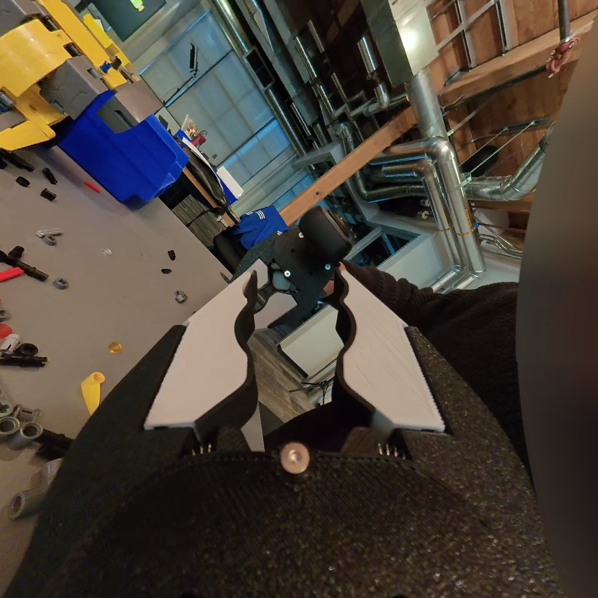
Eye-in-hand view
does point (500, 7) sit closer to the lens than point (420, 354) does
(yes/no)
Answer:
No
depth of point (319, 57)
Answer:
3.65 meters
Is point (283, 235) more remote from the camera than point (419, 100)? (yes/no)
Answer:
No
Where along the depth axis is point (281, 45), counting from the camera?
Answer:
4.02 meters
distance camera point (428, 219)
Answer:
3.36 meters
